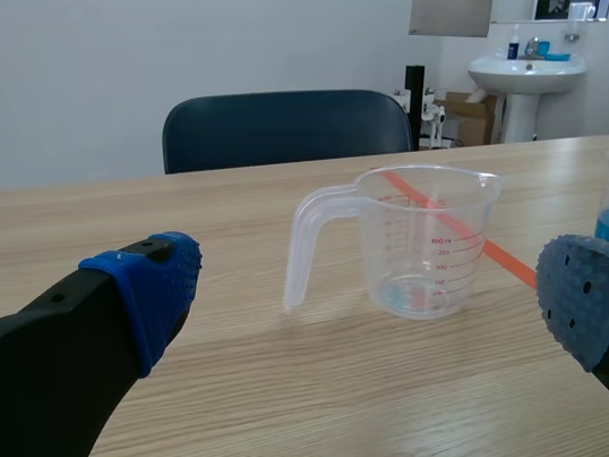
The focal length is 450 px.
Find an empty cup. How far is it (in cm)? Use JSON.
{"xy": [425, 240], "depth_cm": 26.4}
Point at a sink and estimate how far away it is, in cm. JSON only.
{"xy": [526, 65], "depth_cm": 224.4}
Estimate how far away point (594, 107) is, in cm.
231.9
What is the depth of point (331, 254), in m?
0.391
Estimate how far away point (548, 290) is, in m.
0.105
